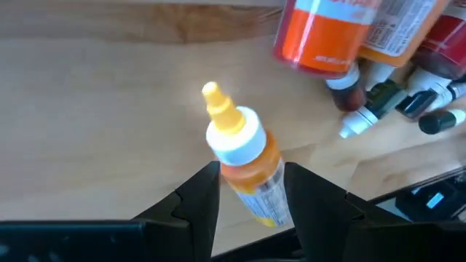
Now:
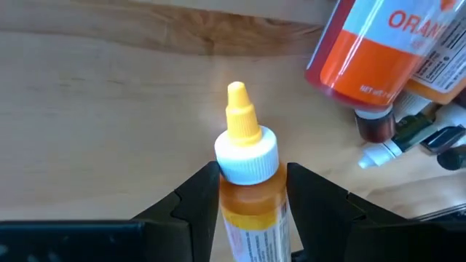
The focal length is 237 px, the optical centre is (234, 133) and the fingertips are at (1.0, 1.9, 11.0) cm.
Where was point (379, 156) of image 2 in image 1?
[357, 124]
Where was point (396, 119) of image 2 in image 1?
[366, 88]
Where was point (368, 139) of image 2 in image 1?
[342, 108]
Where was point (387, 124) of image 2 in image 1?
[357, 92]
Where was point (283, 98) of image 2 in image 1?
[258, 78]
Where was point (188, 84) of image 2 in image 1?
[169, 73]
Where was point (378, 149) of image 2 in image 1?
[355, 118]
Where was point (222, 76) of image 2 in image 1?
[199, 62]
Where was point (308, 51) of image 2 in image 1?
[274, 31]
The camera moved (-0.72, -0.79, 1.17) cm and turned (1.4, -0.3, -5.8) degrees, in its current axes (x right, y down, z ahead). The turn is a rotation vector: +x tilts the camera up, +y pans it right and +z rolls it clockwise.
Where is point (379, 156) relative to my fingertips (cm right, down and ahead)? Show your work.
Same point in image 1: (357, 124)
Lens distortion: small
Without the rotation = (357, 124) rotated by (-1.4, 0.3, 5.8) degrees = (359, 142)
Parallax in x = 359 - 379 = -20 px
Pixels from centre = 359 - 234 = 125 px
Depth = (focal length * move right - pixels from centre * move ahead) / parallax = (237 * (-0.72) - 125 * 1.17) / (-20) = (-170.64 - 146.25) / (-20) = -316.89 / (-20) = 15.8 cm
Right of the camera = (x - centre x) * depth / focal length = (379 - 234) * 15.8 / 237 = 9.7 cm
Down from the camera = (y - centre y) * depth / focal length = (156 - 133) * 15.8 / 237 = 1.5 cm
From the fingertips = (right, down, depth) - fingertips = (9.7, 1.5, 15.8) - (1.0, 1.9, 11.0) = (8.7, -0.4, 4.8) cm
Is that point where the fingertips would close? no
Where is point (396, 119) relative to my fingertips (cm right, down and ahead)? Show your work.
Same point in image 1: (366, 88)
Lens distortion: small
Without the rotation = (366, 88) rotated by (-1.4, 0.3, 5.8) degrees = (371, 107)
Parallax in x = 371 - 396 = -25 px
Pixels from centre = 371 - 234 = 137 px
Depth = (focal length * move right - pixels from centre * move ahead) / parallax = (237 * (-0.72) - 137 * 1.17) / (-25) = (-170.64 - 160.29) / (-25) = -330.93 / (-25) = 13.2 cm
Right of the camera ≈ 9.2 cm
Down from the camera ≈ -0.8 cm
From the fingertips = (right, down, depth) - fingertips = (9.2, -0.8, 13.2) - (1.0, 1.9, 11.0) = (8.2, -2.7, 2.2) cm
Is that point where the fingertips would close? no
